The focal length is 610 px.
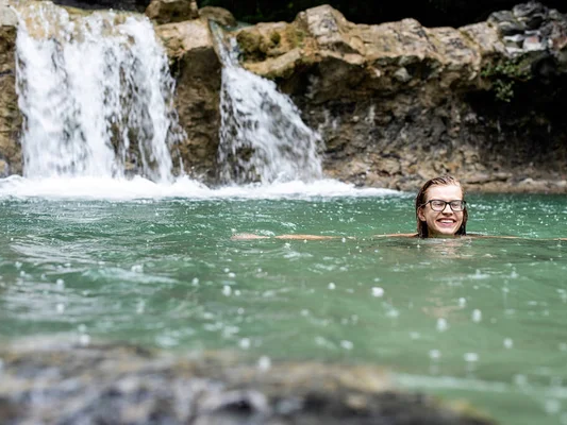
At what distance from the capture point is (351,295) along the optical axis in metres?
3.77

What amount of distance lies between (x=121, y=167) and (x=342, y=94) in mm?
5622

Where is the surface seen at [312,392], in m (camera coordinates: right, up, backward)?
(0.11, -0.67, -2.25)

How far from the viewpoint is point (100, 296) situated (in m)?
3.67

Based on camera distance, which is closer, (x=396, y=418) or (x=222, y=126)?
(x=396, y=418)

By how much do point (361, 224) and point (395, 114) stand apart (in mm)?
8401

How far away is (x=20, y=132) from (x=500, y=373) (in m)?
11.9

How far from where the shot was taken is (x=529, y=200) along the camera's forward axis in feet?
39.6

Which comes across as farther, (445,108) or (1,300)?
(445,108)

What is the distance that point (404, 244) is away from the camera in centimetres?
572

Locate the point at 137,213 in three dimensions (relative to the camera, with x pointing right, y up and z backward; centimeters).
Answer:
(-196, -1, -825)

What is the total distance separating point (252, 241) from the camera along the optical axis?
5842 mm

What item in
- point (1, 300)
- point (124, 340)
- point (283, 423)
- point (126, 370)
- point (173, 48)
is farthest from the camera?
point (173, 48)

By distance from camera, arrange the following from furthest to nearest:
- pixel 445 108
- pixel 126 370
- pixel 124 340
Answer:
pixel 445 108, pixel 124 340, pixel 126 370

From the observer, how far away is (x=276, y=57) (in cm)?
1466

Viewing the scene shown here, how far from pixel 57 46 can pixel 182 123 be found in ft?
10.0

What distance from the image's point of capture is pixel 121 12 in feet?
48.3

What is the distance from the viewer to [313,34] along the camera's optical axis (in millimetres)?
14342

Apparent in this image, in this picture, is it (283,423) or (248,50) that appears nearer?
(283,423)

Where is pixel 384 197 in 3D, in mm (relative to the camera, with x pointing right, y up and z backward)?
(2007, 306, -12070)

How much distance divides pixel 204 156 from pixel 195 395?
38.7 feet

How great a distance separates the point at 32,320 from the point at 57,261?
161cm

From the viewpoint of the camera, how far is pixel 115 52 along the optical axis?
1342 centimetres
